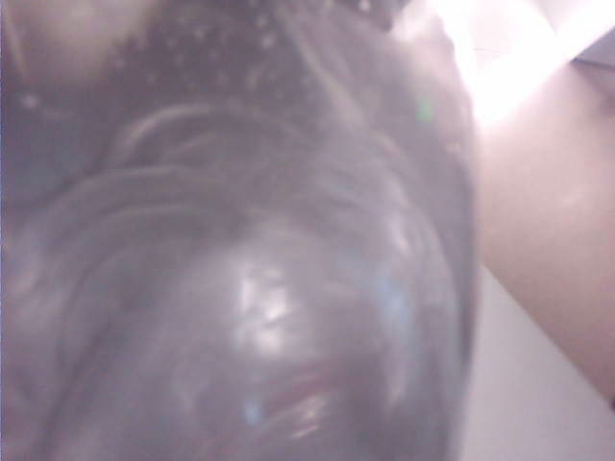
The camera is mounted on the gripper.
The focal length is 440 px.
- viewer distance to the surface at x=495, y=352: 30.8cm
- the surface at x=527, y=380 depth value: 31.3cm
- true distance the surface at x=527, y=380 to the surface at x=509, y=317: 4.7cm
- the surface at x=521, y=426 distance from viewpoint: 28.7cm
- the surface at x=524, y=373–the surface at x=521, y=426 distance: 4.1cm
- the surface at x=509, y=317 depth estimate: 33.7cm
